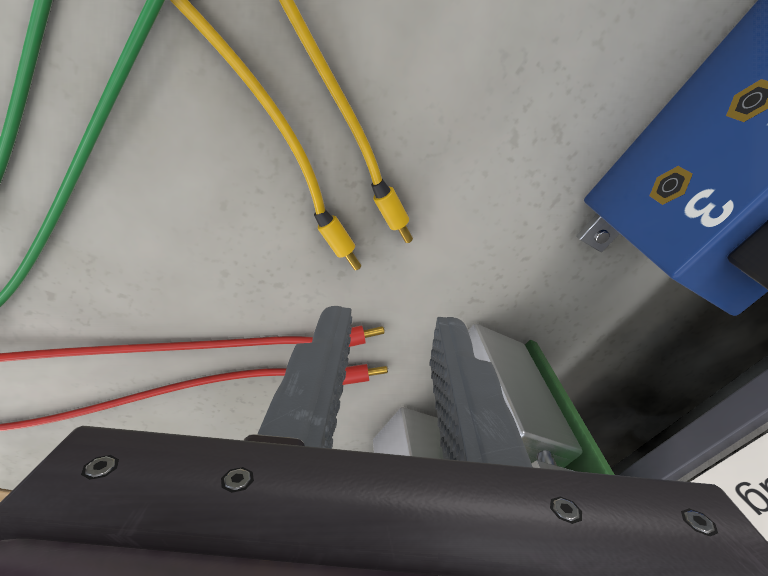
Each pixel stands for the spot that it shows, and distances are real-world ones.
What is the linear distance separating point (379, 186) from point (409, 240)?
0.04m

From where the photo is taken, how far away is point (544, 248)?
314 mm

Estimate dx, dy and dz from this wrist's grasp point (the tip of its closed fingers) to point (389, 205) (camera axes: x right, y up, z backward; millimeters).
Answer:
(0, 68, -100)

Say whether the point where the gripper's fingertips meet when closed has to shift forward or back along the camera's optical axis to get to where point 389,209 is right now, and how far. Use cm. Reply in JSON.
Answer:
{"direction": "forward", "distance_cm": 10.2}

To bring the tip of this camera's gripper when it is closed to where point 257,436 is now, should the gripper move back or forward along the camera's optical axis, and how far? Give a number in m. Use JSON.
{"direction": "back", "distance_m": 0.075}

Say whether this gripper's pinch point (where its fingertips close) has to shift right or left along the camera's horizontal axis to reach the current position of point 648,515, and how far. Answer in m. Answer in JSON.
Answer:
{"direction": "right", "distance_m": 0.038}

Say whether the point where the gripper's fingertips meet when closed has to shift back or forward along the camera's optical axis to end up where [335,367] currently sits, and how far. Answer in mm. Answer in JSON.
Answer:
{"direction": "back", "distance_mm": 42}

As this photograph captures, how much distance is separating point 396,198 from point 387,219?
0.048ft

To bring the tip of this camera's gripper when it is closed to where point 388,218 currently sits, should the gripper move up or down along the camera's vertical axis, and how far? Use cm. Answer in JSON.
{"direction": "up", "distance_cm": 6.1}

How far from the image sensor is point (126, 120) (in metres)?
0.23

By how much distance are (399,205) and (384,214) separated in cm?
1.1

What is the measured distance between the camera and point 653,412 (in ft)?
1.49

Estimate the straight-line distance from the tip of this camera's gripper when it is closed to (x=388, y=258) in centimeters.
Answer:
14.5

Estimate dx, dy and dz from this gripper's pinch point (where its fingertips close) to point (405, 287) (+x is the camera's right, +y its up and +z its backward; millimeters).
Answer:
(13, 18, -157)

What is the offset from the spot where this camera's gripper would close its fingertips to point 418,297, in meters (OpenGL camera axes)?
(0.023, 0.011, -0.164)

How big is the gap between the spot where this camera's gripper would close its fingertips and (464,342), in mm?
32

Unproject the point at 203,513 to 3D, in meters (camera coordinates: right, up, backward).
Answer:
(-0.025, -0.031, -0.060)

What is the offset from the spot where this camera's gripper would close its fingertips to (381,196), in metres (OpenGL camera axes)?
(-0.004, 0.072, -0.098)

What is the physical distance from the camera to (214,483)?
2.57 inches

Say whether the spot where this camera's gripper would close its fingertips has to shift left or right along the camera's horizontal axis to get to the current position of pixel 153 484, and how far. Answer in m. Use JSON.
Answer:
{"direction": "left", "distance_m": 0.037}
